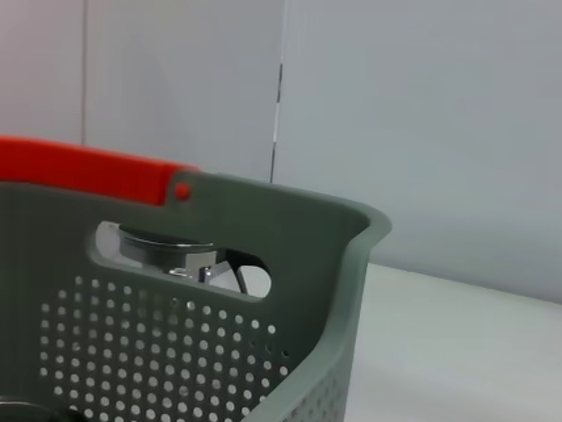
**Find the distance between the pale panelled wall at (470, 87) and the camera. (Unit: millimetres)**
854 millimetres, roughly.

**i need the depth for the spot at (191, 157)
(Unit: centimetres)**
78.2 centimetres, roughly.

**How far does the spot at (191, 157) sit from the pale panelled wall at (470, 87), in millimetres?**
roughly 308 millimetres

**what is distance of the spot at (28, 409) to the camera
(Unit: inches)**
Depth: 17.9 inches.

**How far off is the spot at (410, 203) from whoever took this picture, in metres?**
Maybe 0.908 metres.

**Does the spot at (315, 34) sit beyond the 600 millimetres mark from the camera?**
yes

